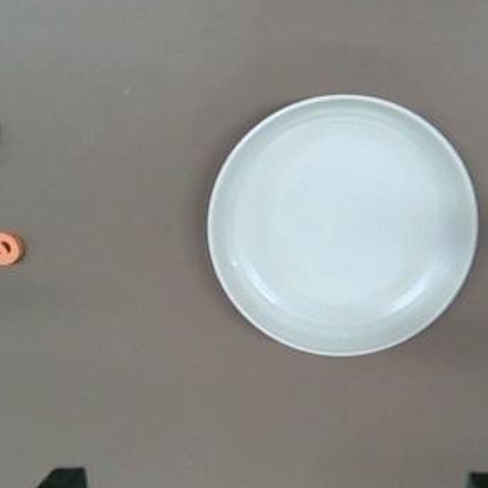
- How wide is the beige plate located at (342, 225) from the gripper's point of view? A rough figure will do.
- roughly 20cm
